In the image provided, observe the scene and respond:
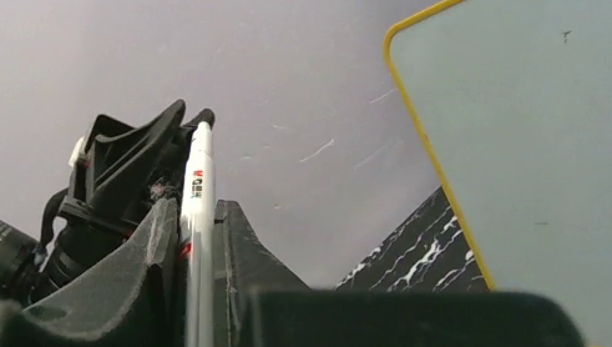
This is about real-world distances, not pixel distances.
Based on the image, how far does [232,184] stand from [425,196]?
0.274m

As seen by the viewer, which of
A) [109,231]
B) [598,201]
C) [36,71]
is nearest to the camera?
[109,231]

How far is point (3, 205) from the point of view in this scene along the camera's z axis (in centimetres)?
65.8

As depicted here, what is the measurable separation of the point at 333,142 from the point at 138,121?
27.1cm

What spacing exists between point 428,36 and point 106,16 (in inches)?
17.32

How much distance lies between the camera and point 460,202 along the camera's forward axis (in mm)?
439

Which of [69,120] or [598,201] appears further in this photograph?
[69,120]

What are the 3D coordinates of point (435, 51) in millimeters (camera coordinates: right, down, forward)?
(90, -86, 394)

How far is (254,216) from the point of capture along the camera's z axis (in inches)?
29.42

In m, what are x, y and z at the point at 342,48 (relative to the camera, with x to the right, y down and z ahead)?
(0.047, -0.173, 0.752)

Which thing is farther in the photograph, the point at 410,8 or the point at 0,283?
the point at 410,8

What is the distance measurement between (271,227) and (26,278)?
43.8 centimetres

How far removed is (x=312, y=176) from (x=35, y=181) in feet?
1.232

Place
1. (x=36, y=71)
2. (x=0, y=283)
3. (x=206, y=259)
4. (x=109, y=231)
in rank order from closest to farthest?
(x=206, y=259) < (x=109, y=231) < (x=0, y=283) < (x=36, y=71)

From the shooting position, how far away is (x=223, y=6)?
695mm

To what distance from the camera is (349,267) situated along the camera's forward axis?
779 mm

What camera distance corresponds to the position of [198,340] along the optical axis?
0.091m

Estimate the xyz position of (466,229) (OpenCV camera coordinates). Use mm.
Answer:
(125, 43, 453)

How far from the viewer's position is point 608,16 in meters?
0.316

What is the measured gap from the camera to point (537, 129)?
373mm

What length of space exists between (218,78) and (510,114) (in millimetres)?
424

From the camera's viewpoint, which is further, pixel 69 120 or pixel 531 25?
pixel 69 120

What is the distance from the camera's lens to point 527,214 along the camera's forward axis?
1.334ft
